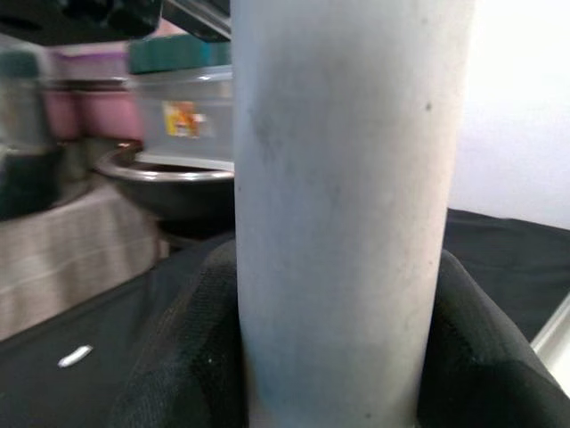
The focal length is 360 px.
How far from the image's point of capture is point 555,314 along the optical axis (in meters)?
0.290

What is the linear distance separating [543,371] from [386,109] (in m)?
0.046

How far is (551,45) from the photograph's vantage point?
494mm

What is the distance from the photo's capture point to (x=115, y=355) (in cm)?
26.5

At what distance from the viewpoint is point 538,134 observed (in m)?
0.525

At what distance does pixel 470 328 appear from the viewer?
0.058 m

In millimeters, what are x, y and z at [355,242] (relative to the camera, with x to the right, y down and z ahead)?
(10, 4, 52)

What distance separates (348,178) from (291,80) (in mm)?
16

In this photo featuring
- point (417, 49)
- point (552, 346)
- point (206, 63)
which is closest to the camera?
point (417, 49)

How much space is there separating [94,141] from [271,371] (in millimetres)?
903

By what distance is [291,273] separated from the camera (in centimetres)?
5.4

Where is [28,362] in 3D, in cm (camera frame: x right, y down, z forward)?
(-19.0, 11.2, 26.5)

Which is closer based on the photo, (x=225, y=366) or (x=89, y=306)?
(x=225, y=366)

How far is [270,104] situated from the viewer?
2.03 inches

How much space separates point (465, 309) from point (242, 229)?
0.132 feet

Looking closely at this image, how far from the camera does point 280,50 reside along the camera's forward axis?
0.163 ft

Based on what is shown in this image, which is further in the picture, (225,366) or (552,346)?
(552,346)

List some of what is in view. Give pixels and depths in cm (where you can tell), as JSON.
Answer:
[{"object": "metal bowl", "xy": [170, 177]}, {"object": "leg", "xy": [343, 206], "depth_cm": 5.1}]
